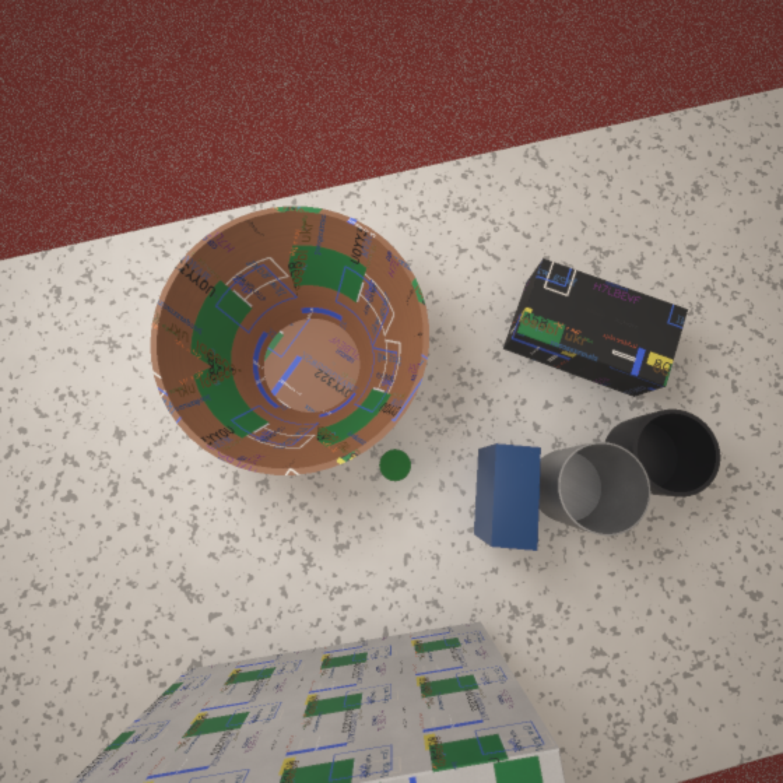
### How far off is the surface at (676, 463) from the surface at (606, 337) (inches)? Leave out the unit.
5.1

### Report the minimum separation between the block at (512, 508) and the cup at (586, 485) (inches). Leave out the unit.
0.5

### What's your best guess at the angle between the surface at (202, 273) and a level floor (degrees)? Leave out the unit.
65

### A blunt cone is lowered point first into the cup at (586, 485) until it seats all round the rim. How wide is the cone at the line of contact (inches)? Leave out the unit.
2.4

